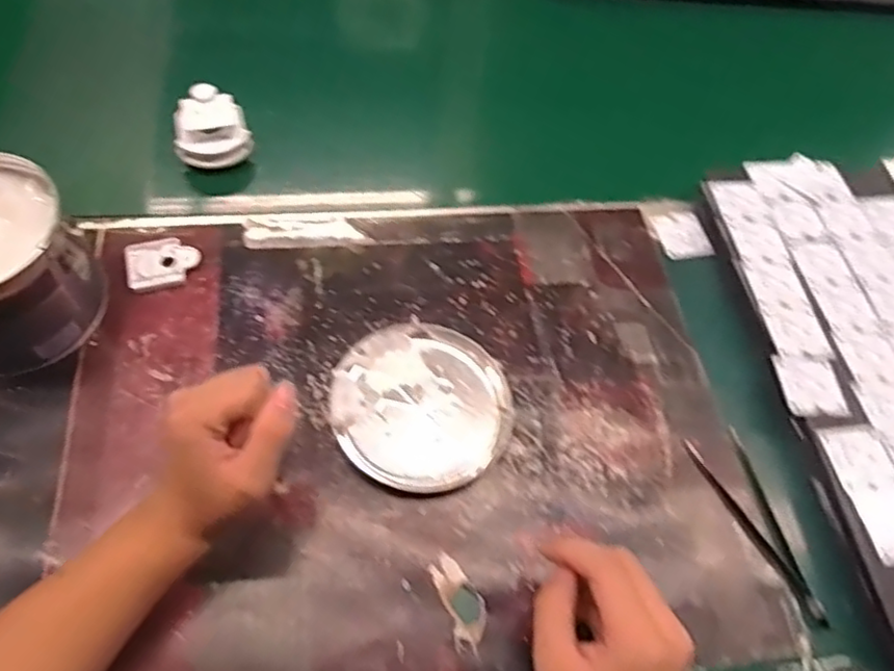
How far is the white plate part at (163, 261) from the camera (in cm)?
54.9
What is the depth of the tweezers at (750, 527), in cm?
45.7
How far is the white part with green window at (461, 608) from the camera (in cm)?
42.6
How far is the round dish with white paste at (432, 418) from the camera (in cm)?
49.2
